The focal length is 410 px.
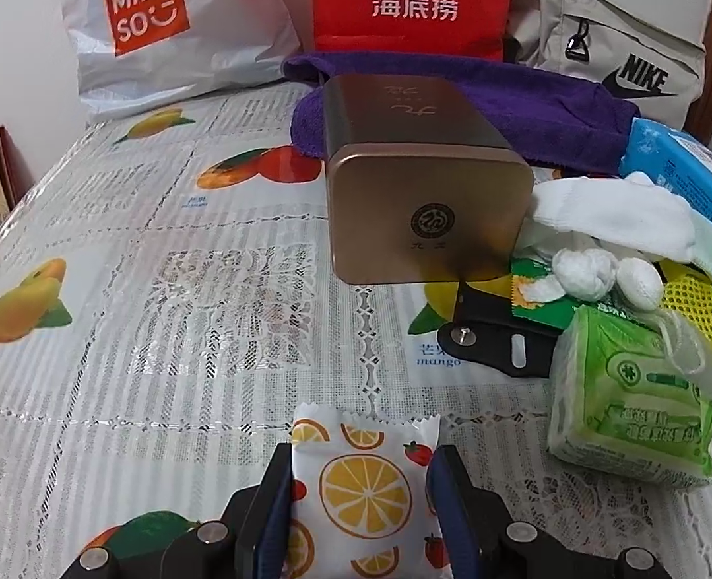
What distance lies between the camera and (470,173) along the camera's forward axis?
0.146m

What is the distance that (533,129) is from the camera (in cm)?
25.0

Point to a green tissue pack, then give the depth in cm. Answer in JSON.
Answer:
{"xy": [633, 406], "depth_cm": 10.6}

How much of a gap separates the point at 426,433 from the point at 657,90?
59.3cm

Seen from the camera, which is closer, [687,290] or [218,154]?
[687,290]

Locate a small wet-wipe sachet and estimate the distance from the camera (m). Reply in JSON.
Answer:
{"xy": [365, 505], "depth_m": 0.093}

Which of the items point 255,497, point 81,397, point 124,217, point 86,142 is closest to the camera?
point 255,497

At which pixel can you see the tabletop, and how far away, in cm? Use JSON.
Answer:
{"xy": [108, 356], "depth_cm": 14.7}

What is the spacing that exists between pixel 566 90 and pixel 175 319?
1.607 feet

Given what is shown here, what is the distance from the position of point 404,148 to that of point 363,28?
364 millimetres

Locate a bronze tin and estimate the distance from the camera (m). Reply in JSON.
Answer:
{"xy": [425, 204], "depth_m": 0.154}

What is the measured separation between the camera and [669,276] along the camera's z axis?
0.142 metres

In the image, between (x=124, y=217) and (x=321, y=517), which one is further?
(x=124, y=217)

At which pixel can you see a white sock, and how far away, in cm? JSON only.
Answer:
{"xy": [616, 218], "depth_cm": 13.6}

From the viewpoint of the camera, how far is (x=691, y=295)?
0.433 feet

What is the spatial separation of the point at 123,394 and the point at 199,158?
0.649 ft

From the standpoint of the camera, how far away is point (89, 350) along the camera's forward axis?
0.149 metres

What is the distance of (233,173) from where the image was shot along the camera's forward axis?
253mm

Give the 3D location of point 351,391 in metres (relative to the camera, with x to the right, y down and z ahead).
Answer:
(-0.002, 0.035, 0.138)

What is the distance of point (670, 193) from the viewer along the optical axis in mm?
129

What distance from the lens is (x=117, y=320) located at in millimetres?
161

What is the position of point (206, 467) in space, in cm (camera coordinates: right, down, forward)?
(-5.0, 5.6, 11.7)
